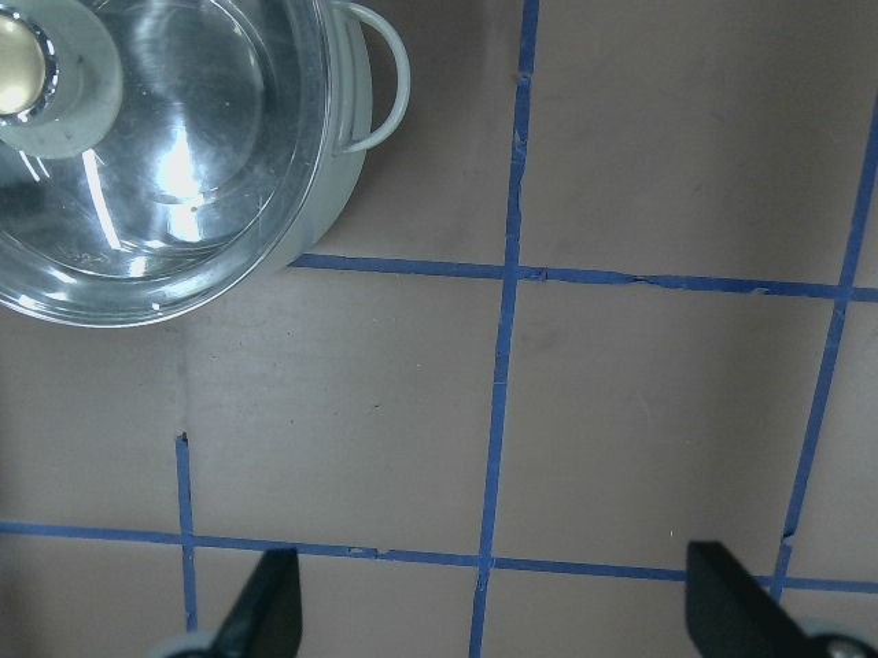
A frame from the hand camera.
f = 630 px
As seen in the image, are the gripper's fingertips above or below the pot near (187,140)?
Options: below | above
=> below
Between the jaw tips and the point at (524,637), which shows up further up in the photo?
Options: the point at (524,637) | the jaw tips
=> the jaw tips
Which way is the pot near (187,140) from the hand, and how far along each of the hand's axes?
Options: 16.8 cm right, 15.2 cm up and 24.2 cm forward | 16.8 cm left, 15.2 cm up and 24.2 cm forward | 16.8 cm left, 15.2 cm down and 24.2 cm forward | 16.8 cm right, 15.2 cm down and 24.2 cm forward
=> 16.8 cm left, 15.2 cm up and 24.2 cm forward
